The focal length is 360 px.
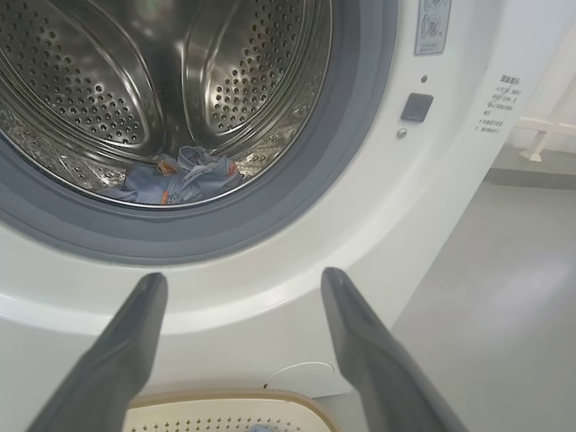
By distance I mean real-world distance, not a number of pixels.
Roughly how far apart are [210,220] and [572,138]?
1853mm

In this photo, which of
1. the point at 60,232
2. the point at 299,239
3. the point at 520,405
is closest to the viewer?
the point at 60,232

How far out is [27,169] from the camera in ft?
0.998

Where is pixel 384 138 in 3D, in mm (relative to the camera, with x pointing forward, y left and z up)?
(321, -81, 65)

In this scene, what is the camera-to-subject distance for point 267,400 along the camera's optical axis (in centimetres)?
41.2

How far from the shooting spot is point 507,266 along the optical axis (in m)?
1.021

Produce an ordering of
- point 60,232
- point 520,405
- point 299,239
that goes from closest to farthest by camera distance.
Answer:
point 60,232
point 299,239
point 520,405

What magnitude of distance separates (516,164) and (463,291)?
2.887ft

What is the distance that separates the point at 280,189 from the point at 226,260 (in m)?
0.087

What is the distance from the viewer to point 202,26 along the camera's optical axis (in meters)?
0.531

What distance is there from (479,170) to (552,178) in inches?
58.82

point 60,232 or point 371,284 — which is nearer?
point 60,232

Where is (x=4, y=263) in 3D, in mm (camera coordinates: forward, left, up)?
(277, 238, -39)

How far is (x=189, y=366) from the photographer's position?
402 mm

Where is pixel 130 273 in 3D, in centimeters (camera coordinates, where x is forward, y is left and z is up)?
(32.3, 14.7, -5.4)

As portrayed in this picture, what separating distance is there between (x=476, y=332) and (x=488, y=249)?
377 mm

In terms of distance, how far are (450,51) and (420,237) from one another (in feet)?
0.570

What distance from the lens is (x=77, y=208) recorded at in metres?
0.313

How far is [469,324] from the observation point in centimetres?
79.9

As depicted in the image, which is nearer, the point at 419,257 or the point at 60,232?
the point at 60,232

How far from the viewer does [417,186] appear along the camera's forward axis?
1.137 feet

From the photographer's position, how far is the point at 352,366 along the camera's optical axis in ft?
0.259

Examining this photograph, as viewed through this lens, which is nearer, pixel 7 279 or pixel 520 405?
pixel 7 279
